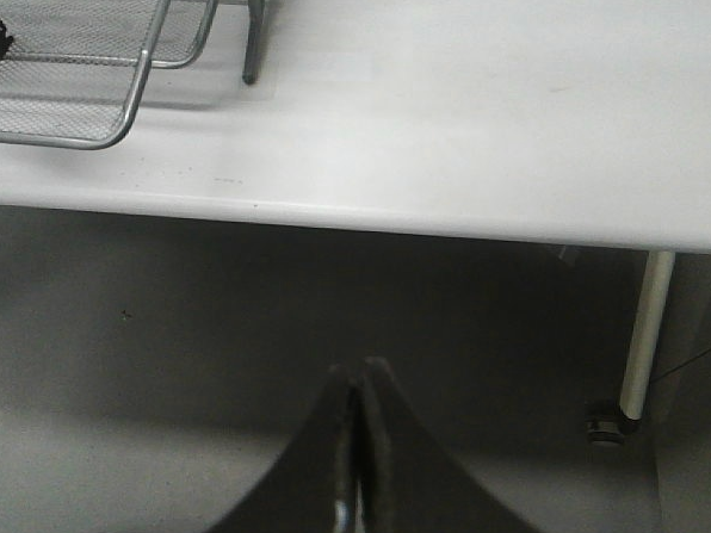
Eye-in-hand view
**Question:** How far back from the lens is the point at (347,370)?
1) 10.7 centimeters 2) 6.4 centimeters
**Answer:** 1)

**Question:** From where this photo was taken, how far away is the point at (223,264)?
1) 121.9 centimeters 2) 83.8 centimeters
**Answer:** 1)

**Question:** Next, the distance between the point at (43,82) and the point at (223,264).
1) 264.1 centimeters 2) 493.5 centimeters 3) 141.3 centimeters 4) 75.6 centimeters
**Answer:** 4)

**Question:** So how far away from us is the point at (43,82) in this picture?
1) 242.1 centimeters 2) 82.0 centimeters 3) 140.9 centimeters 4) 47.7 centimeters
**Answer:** 4)

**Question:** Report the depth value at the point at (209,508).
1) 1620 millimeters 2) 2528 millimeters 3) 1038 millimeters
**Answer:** 3)

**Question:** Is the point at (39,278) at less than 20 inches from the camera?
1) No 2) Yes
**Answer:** 1)

